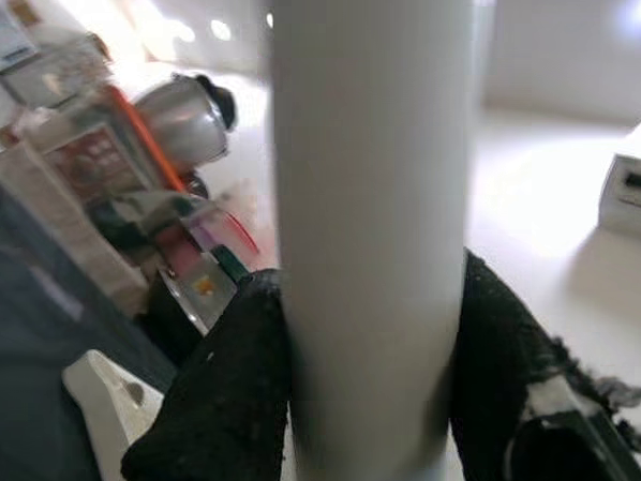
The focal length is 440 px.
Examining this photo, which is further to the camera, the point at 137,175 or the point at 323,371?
the point at 137,175

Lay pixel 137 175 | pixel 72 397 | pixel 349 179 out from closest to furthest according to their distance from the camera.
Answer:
pixel 349 179, pixel 72 397, pixel 137 175

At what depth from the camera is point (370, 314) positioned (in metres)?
0.065

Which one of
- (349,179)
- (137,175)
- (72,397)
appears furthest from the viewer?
(137,175)

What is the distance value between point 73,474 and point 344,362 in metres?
0.400

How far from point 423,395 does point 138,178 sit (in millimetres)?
1333

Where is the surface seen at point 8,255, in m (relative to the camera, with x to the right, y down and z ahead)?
(-0.384, 0.019, 0.543)

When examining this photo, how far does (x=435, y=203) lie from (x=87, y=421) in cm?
49.1

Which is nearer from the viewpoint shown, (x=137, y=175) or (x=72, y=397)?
(x=72, y=397)

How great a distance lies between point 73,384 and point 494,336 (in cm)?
50.8

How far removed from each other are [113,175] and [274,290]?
1305 mm

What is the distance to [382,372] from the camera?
0.069 m

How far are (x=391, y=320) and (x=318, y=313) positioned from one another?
0.011 metres

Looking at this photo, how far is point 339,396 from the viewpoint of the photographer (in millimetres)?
72

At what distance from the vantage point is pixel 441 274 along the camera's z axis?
0.065 m

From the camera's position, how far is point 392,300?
64 millimetres

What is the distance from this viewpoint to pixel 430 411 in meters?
0.073

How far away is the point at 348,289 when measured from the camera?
0.212 feet

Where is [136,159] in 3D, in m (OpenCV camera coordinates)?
(-0.524, -0.232, 1.258)

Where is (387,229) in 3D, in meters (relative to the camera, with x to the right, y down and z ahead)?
(0.010, -0.001, 0.061)

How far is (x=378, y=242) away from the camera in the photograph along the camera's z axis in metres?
0.062

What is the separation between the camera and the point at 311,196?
0.206 feet

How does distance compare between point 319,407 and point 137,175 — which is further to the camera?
point 137,175
